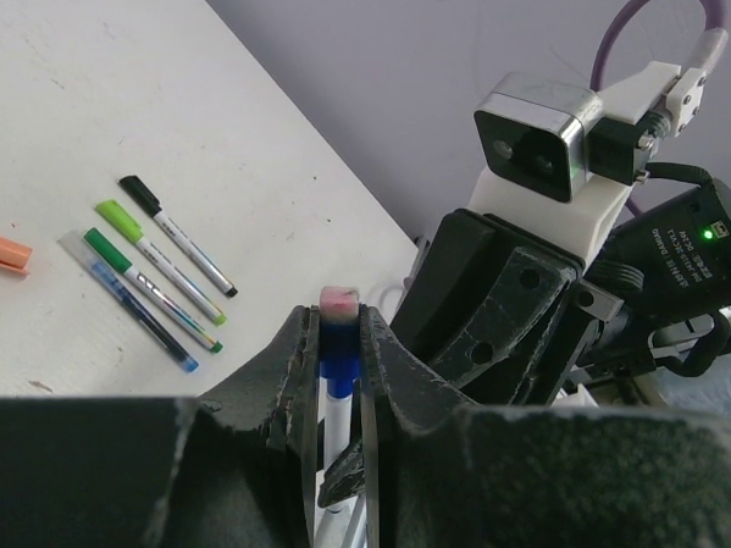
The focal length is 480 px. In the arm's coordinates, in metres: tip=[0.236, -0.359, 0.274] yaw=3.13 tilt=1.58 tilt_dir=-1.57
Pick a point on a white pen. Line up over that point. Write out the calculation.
White pen: pixel (114, 212)
Going straight down, the gripper lands at: (67, 481)
Gap right in the image ≈ -0.041 m, after correcting for the viewing angle (in raw pixels, the point is right of the landing spot)
Gap up in the image ≈ 0.195 m
Image right, in the arm's axes = (cos(yaw), sin(yaw)) = (cos(3.13), sin(3.13)) = (-1.000, 0.012)
Image up, in the arm's axes = (-sin(yaw), cos(yaw)) = (-0.012, -1.000)
Move = gap right × image right + gap up × image up = -0.041 × (-1.000, 0.012) + 0.195 × (-0.012, -1.000) = (0.039, -0.195) m
New position = tip + move = (0.236, -0.359) + (0.039, -0.195) = (0.275, -0.554) m
Length of the move = √(0.039² + (-0.195)²) = 0.199 m
Lined up already (within 0.02 m)? 0.199 ≥ 0.02, so no
